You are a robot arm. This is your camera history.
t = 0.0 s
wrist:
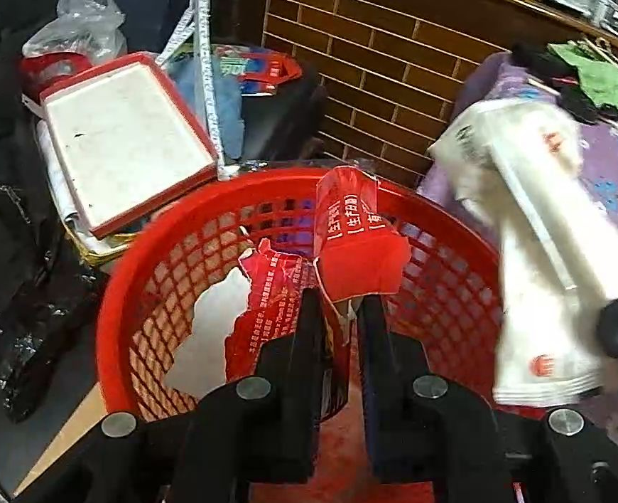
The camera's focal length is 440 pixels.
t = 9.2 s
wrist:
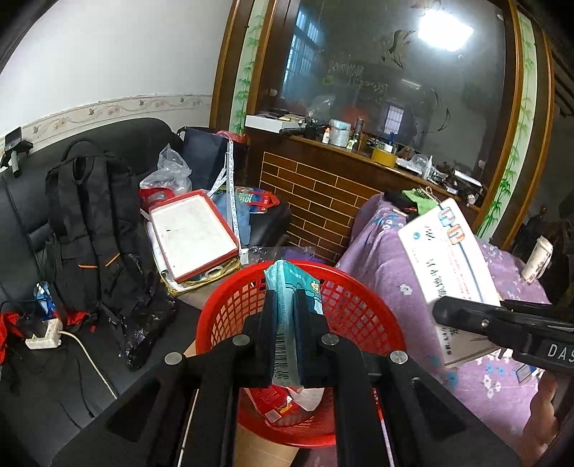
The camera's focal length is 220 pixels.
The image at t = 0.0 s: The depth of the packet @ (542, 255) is 5.3 inches.
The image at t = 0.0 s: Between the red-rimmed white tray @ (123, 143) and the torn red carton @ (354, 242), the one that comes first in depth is the torn red carton.
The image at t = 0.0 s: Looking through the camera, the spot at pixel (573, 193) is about 5.0 inches away.
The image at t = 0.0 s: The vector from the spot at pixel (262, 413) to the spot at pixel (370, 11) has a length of 37.3 inches.
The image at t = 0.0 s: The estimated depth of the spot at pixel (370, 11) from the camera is 33.0 inches.
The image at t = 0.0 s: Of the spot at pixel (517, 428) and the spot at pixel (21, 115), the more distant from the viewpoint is the spot at pixel (21, 115).
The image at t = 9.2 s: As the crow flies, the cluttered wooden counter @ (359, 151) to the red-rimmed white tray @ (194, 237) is 30.5 inches.
